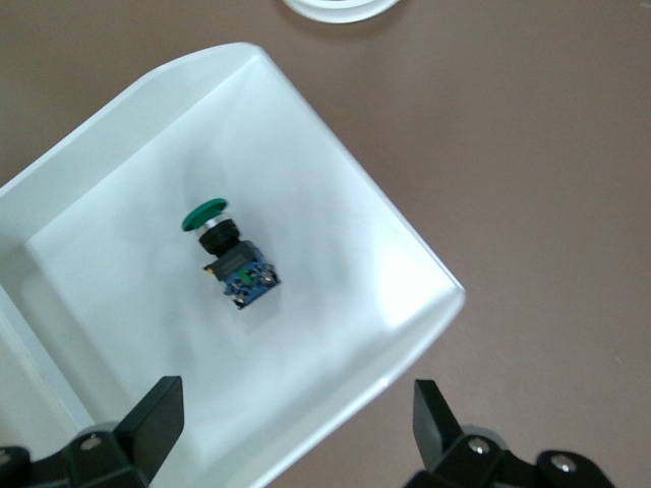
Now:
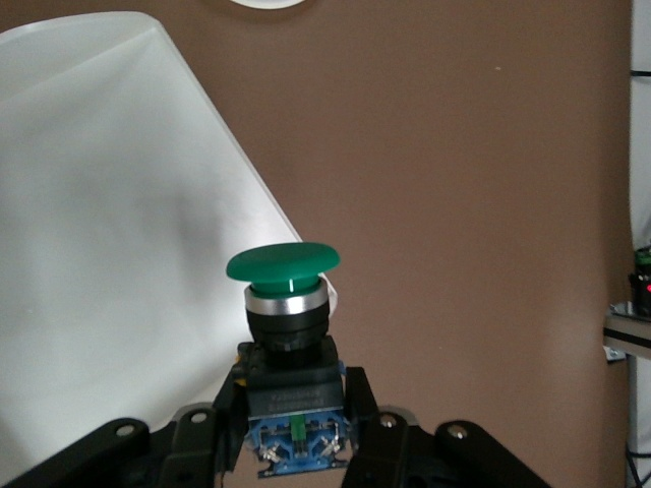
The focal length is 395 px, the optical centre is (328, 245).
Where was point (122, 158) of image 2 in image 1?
[240, 173]
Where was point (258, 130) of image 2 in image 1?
[366, 134]
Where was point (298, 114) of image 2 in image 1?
[405, 111]
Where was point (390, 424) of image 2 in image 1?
on the gripper
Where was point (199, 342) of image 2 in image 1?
[320, 346]
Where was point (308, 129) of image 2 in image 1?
[417, 124]
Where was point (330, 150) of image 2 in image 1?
[443, 142]
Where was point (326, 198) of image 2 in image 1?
[444, 193]
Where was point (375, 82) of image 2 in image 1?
[487, 62]
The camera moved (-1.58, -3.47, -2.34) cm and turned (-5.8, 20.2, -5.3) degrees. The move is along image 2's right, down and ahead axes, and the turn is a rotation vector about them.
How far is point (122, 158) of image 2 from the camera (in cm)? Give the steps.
Same point in image 1: (240, 173)
Lens distortion: small
Without the rotation = (240, 173) rotated by (5.8, -20.2, 5.3) degrees = (80, 99)
Shift in y = 99 - 158 = -59 px
Pixels from centre = 99 - 245 = -146 px
Depth = (focal length × move down - pixels from centre × move ahead) / shift = (395 × (-3.47) - (-146) × (-2.34)) / (-59) = (-1370.65 - 341.64) / (-59) = -1712.29 / (-59) = 29.0 cm
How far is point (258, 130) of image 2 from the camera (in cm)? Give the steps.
Same point in image 1: (366, 134)
Lens distortion: small
Without the rotation = (366, 134) rotated by (5.8, -20.2, 5.3) degrees = (236, 83)
Shift in y = 83 - 130 = -47 px
Pixels from centre = 83 - 245 = -162 px
Depth = (focal length × move down - pixels from centre × move ahead) / shift = (395 × (-3.47) - (-162) × (-2.34)) / (-47) = (-1370.65 - 379.08) / (-47) = -1749.73 / (-47) = 37.2 cm
